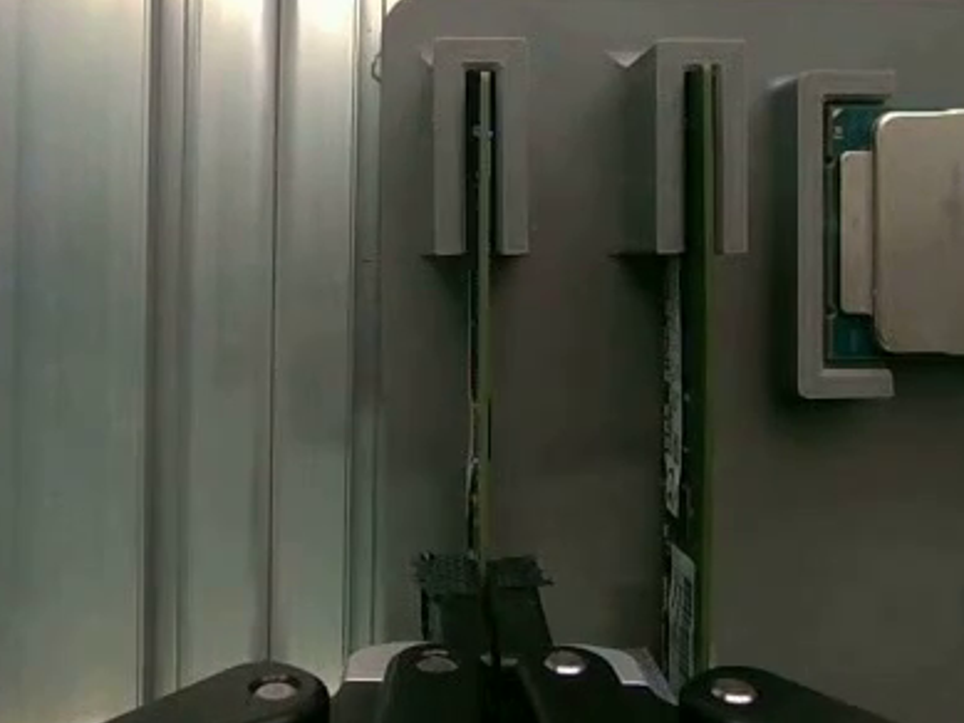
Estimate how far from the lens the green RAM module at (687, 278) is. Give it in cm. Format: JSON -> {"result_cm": 16.4}
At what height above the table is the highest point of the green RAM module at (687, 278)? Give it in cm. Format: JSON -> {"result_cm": 3.4}
